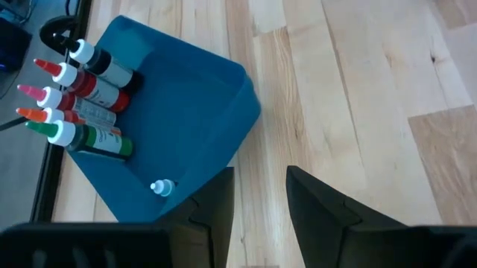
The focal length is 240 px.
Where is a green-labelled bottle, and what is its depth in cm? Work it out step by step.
Position in the image: (82, 138)
Edges: (76, 151), (81, 125)
Size in the image = sqrt((81 - 76)^2 + (151 - 125)^2) = 26 px
Real size: about 3.0 cm
Distance from the camera = focal length * real size / size in the image = 240 * 3.0 / 26 = 27.7 cm
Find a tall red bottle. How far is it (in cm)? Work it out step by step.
Position in the image: (88, 86)
Edges: (75, 93), (86, 72)
Size in the image = sqrt((86 - 75)^2 + (93 - 72)^2) = 24 px
Real size: about 3.1 cm
Distance from the camera = focal length * real size / size in the image = 240 * 3.1 / 24 = 31.0 cm
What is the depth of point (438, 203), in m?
0.184
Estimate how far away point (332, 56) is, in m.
0.256
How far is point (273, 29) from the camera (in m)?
0.297
